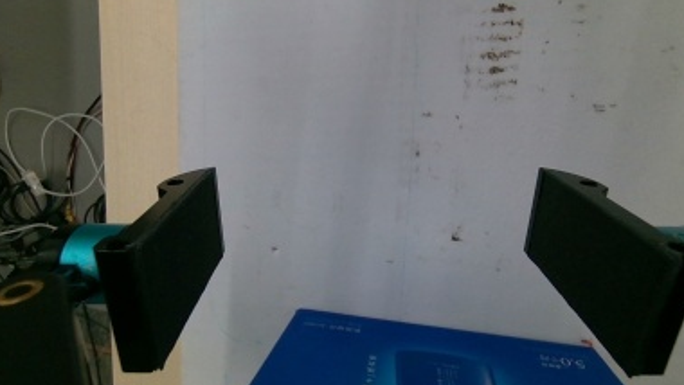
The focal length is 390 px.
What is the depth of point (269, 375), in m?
0.26
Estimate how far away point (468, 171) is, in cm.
30.9
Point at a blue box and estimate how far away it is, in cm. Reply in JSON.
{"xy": [344, 357], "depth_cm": 27.9}
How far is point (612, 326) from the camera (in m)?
0.08
